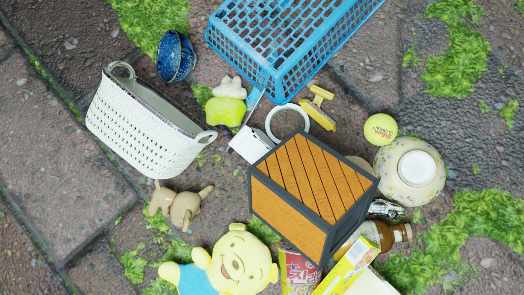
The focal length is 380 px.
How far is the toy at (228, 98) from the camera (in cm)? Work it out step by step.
Edge pixels: (227, 75), (227, 126)
Actual size ≈ 11.2 cm
Apparent size = 126 - 75 = 51 px
Depth = focal length * actual size / apparent size = 380 * 11.2 / 51 = 83.5 cm
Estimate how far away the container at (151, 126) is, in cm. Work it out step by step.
Edge pixels: (101, 71), (202, 149)
Actual size ≈ 25.9 cm
Apparent size = sqrt((202 - 101)^2 + (149 - 71)^2) = 128 px
Depth = focal length * actual size / apparent size = 380 * 25.9 / 128 = 76.9 cm
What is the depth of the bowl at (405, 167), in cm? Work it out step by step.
Edge pixels: (373, 170), (446, 170)
Actual size ≈ 14.4 cm
Apparent size = 446 - 373 = 73 px
Depth = focal length * actual size / apparent size = 380 * 14.4 / 73 = 75.0 cm
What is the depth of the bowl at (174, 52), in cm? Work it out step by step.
Edge pixels: (173, 29), (173, 82)
Actual size ≈ 11.7 cm
Apparent size = 82 - 29 = 53 px
Depth = focal length * actual size / apparent size = 380 * 11.7 / 53 = 83.9 cm
